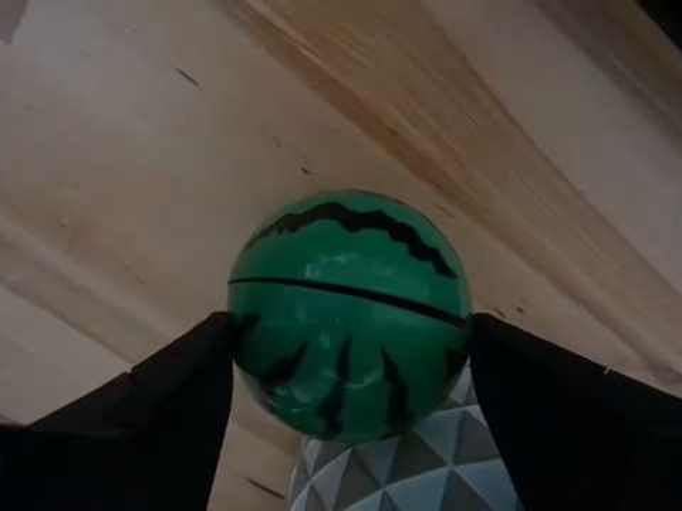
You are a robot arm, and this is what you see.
depth at the green melon-like fruit near 350,320 (centimetres): 9
viewer distance to the surface at 330,294 (centimetres): 9
the surface at 496,138 observed depth (centimetres): 13
distance camera to the surface at 397,237 (centimetres): 10
direct distance the surface at 330,294–the surface at 496,138 (centimetres): 7
nearer item, the surface at 101,393 vs the surface at 27,224: surface at 101,393
the surface at 137,257 distance from lens (centimetres): 14
the surface at 107,276 observed depth (centimetres): 15
